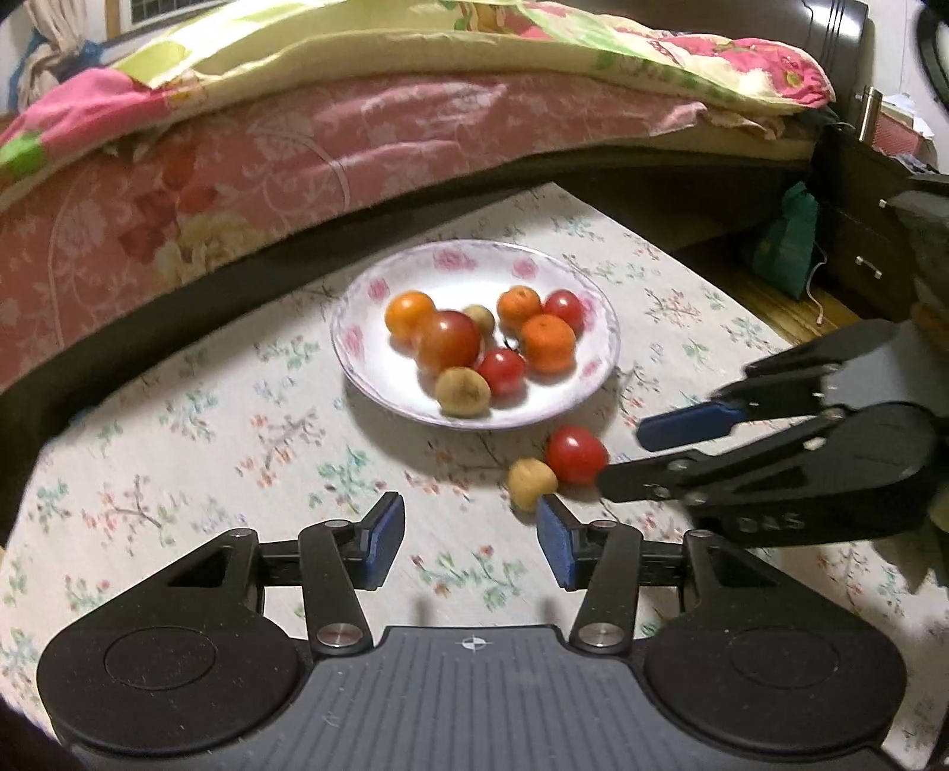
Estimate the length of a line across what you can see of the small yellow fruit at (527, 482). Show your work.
Real size ≈ 2.4 cm
Opposite edges: (510, 498), (547, 465)
Apparent size = sqrt((547 - 510)^2 + (498 - 465)^2) = 50 px
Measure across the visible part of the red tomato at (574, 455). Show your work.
Real size ≈ 3.0 cm
Opposite edges: (558, 479), (591, 432)
Apparent size = sqrt((591 - 558)^2 + (479 - 432)^2) = 57 px
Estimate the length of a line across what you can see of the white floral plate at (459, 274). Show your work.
Real size ≈ 17.7 cm
Opposite edges: (331, 324), (619, 345)
Apparent size = sqrt((619 - 331)^2 + (345 - 324)^2) = 289 px
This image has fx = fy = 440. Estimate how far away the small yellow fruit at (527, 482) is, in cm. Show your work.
Distance = focal length * real size / apparent size = 440 * 2.4 / 50 = 21.1 cm
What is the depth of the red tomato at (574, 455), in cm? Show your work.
Distance = focal length * real size / apparent size = 440 * 3.0 / 57 = 23.2 cm
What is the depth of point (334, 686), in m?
0.046
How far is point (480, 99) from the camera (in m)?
0.322
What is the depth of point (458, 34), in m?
0.286
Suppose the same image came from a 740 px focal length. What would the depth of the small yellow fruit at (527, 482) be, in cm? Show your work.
Distance = focal length * real size / apparent size = 740 * 2.4 / 50 = 35.5 cm
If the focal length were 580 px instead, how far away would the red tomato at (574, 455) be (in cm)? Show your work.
Distance = focal length * real size / apparent size = 580 * 3.0 / 57 = 30.5 cm
